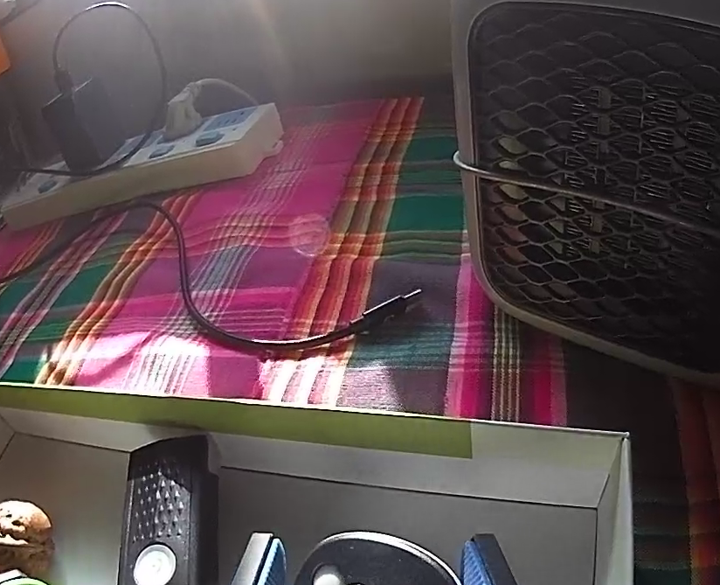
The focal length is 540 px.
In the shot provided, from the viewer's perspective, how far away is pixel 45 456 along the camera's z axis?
0.187 meters

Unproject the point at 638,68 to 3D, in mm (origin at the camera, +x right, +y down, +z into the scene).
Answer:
(64, -57, 109)

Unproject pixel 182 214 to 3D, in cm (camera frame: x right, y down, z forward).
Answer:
(-11.0, -5.2, 32.4)

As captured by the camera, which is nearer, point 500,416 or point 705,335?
point 705,335

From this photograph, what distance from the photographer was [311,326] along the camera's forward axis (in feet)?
0.700

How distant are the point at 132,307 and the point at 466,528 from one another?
0.197 meters

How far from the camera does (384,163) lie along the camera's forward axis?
320mm

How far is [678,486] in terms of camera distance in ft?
0.423

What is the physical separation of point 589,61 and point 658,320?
76 mm

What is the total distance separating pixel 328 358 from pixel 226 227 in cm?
13.2

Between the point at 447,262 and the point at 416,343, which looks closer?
the point at 416,343

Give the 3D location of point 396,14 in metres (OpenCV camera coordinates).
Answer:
(0.029, -0.244, 0.423)

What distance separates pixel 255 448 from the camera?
0.493 ft

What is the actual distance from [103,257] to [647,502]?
312 mm

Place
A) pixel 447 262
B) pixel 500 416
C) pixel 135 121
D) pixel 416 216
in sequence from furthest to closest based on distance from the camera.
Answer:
pixel 135 121 > pixel 416 216 > pixel 447 262 > pixel 500 416

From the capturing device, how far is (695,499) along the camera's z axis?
0.408 feet

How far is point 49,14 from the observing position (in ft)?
1.534

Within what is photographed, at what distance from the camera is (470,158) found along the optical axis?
0.519ft

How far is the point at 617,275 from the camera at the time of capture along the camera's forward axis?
14.3cm

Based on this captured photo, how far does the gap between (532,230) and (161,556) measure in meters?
0.138

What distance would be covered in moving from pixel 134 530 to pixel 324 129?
1.045ft

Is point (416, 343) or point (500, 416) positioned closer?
point (500, 416)

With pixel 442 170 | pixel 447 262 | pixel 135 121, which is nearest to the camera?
pixel 447 262
